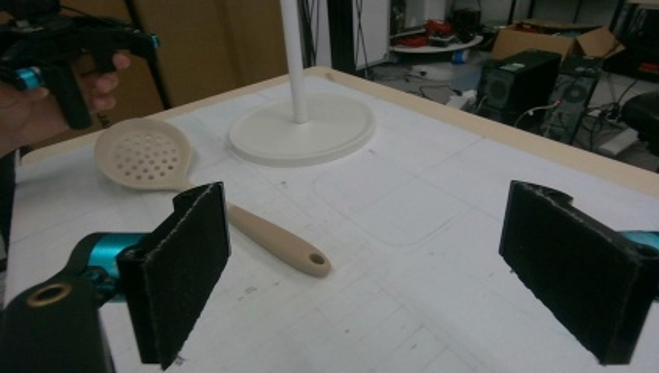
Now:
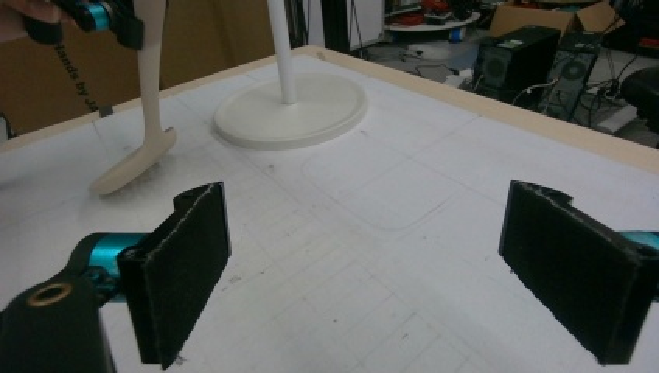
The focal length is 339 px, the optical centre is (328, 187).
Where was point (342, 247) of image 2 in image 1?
[353, 261]
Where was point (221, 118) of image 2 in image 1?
[235, 136]
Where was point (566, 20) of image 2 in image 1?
[567, 45]
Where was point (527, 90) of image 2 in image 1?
[529, 112]
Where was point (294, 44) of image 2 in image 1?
[304, 64]
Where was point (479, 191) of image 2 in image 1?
[483, 210]
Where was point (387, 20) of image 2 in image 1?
[392, 42]
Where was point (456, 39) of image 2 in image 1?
[459, 61]
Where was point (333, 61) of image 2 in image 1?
[341, 82]
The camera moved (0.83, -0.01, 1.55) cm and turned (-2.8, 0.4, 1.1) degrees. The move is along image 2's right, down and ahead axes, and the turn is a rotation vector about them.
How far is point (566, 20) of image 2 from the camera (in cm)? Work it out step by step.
Match in image 1: (567, 45)
Lens distortion: small
Corrected for the turn = (567, 45) rotated by (2.8, -0.4, -1.1) degrees = (566, 21)
Shift in y = 21 - 20 = 1 px, too small to triangulate
Depth by eye: about 185.9 cm
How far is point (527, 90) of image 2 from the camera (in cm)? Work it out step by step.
Match in image 1: (529, 112)
Lens distortion: small
Corrected for the turn = (529, 112) rotated by (2.8, -0.4, -1.1) degrees = (527, 91)
Shift in y = 91 - 90 = 1 px, too small to triangulate
Depth by eye: about 148.8 cm
